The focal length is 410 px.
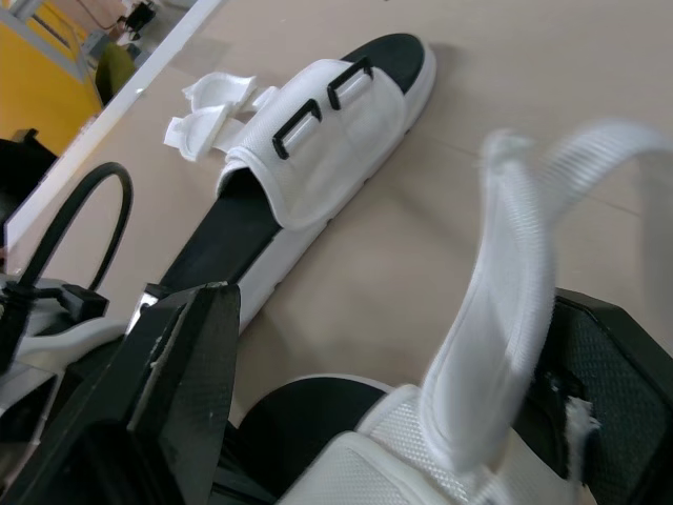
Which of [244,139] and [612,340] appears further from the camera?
[244,139]

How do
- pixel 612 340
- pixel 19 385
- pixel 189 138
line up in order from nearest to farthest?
pixel 612 340 → pixel 19 385 → pixel 189 138

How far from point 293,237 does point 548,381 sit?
188mm

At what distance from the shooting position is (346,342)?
212mm

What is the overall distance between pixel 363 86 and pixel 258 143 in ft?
0.227

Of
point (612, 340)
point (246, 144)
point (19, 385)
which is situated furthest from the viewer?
point (246, 144)

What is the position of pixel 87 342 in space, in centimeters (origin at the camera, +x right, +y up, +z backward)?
(-11.5, -4.0, -18.7)

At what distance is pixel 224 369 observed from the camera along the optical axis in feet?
0.273

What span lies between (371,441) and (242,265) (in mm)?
134

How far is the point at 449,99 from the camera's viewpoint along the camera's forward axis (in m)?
0.260

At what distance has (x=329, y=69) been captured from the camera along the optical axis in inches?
9.29

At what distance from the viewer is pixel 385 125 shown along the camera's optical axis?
9.70 inches

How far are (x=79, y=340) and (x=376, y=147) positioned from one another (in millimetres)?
186

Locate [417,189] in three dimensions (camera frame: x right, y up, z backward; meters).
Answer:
(0.046, 0.038, -0.237)

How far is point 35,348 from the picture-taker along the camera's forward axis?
0.554ft

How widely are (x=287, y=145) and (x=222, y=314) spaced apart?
143 millimetres

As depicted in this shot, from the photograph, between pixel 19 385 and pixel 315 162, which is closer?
pixel 19 385

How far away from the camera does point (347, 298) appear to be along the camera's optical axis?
22.6 centimetres

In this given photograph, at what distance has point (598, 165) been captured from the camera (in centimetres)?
7.9

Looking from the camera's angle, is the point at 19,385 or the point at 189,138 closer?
the point at 19,385

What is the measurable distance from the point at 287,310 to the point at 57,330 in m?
0.117

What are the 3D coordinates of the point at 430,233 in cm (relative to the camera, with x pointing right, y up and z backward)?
(4.9, 1.2, -21.8)

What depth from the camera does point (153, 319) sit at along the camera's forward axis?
7.0 centimetres
